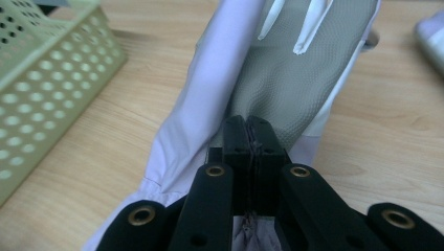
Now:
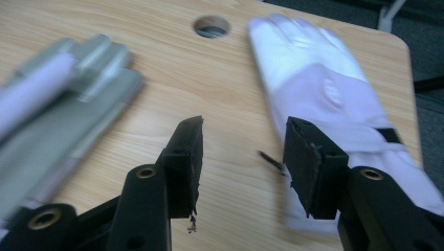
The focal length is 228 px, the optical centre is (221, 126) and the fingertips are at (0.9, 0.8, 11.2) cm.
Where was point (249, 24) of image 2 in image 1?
[423, 28]
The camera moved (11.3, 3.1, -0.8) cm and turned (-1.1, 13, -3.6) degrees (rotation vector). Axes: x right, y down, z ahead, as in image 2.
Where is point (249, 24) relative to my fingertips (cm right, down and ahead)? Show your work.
Match in image 1: (423, 28)
Lens distortion: small
Corrected for the turn = (423, 28) rotated by (1.1, -13, 3.6) degrees = (351, 48)
Parallax in x = 351 − 249 = 102 px
Pixels from centre = 351 − 221 = 130 px
Depth = (focal length × move right − pixels from centre × move ahead) / parallax = (228 × 11.3 − 130 × (-0.8)) / 102 = (2576.4 − (-104)) / 102 = 2680.4 / 102 = 26.3 cm
Right of the camera = (x − centre x) × depth / focal length = (249 − 221) × 26.3 / 228 = 3.2 cm
Down from the camera = (y − centre y) × depth / focal length = (24 − 126) × 26.3 / 228 = -11.8 cm
Offset = (right, down, depth) − fingertips = (3.2, -11.8, 26.3) − (0.9, 0.8, 11.2) = (2.3, -12.6, 15.1) cm
Would the fingertips close on that exact spot? no
